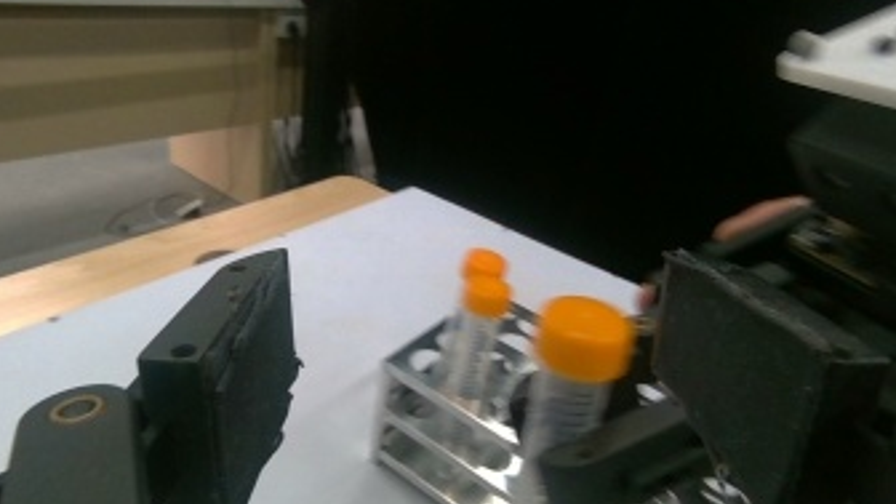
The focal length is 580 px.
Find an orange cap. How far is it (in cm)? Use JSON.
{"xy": [588, 334], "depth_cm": 12.5}
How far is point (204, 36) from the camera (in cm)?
156.7
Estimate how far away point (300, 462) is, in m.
0.32
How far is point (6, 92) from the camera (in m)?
1.29
